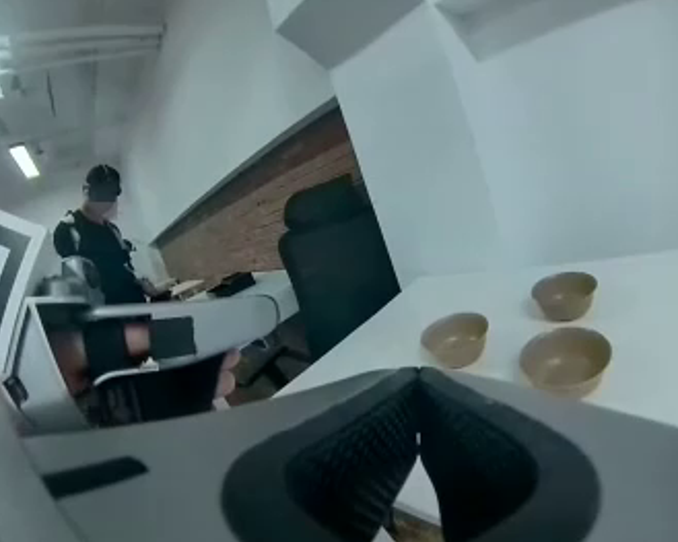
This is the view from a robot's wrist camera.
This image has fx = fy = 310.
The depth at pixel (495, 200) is 65.7cm.
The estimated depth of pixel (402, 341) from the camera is 61.6cm.
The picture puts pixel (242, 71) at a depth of 129.5cm.
